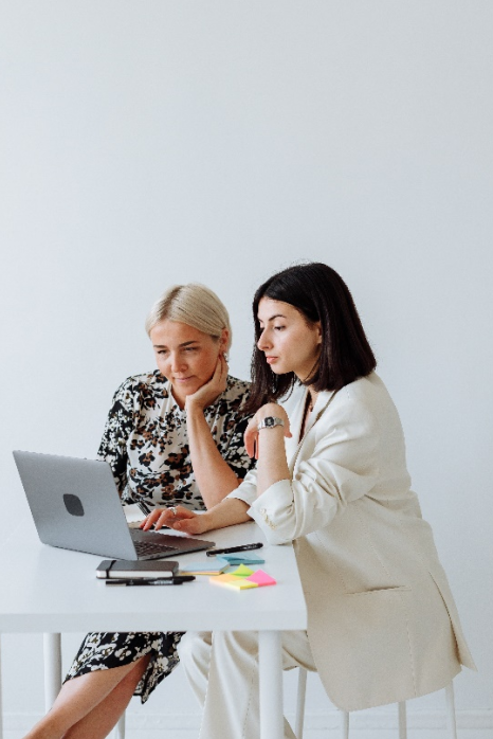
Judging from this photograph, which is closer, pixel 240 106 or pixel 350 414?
pixel 350 414

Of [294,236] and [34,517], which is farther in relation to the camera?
[294,236]

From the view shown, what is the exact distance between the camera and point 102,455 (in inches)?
107

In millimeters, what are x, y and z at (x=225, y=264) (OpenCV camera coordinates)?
(-56, -287, 3020)

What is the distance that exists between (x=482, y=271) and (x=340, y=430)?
3.15 feet

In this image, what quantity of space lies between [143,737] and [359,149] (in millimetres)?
1747

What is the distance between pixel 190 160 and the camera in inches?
119

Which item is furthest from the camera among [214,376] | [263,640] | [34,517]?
[214,376]

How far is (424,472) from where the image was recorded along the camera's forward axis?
3044 mm

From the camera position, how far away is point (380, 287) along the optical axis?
300 cm

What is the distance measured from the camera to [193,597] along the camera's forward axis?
176 centimetres

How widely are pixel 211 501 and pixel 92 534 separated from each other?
55 centimetres

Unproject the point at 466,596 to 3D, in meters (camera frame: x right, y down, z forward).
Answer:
(0.62, 0.64, 3.06)

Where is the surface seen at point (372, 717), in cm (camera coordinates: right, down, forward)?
(36, 100, 310)

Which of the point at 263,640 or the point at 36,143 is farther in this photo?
the point at 36,143

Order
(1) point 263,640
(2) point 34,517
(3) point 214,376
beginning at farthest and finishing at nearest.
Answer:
(3) point 214,376 > (2) point 34,517 > (1) point 263,640

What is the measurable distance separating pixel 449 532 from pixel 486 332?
0.56m

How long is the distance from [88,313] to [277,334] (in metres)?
0.84

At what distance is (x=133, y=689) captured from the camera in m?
2.39

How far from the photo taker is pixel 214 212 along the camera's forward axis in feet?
9.90

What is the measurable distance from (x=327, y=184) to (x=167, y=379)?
72 centimetres

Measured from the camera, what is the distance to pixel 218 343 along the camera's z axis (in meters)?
2.68

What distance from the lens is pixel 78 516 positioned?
2.03 metres
